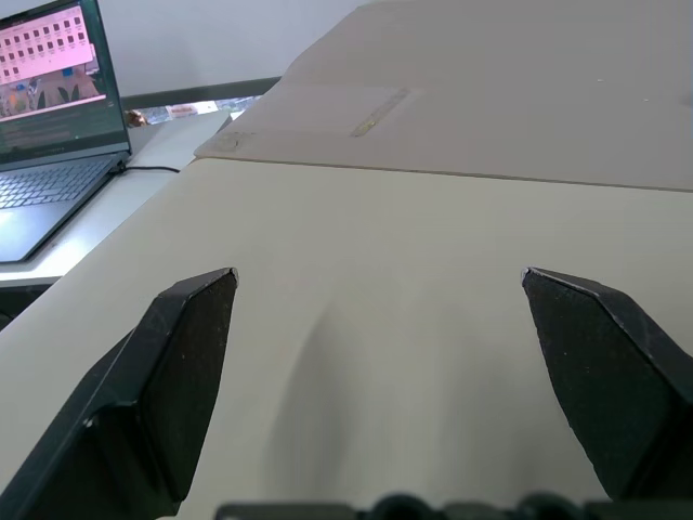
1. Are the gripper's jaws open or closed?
The gripper's jaws are open.
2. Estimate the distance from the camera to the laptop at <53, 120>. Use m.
Estimated at 0.689 m.
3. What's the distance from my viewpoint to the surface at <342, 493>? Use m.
It's 0.107 m away.
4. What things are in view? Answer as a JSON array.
["laptop", "black cable", "black gripper jaws", "pale table surface", "flat grey-beige panel with a strip of tape"]
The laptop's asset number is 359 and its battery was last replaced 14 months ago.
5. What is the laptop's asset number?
The laptop's asset number is 359.
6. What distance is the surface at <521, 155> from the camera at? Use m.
Around 0.197 m.
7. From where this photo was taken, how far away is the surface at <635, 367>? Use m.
Approximately 0.066 m.
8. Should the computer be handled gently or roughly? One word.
Gently
